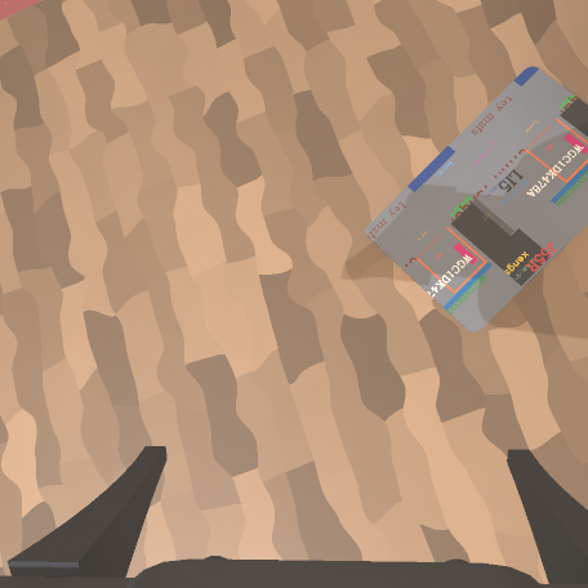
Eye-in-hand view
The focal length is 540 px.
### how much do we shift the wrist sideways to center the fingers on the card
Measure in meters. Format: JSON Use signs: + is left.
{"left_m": -0.059}

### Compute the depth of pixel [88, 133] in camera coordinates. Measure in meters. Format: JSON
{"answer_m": 0.224}

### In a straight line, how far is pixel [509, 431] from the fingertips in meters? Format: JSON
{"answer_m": 0.075}

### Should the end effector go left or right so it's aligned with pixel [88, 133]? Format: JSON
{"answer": "left"}

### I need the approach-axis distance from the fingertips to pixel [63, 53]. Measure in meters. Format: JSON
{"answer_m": 0.150}

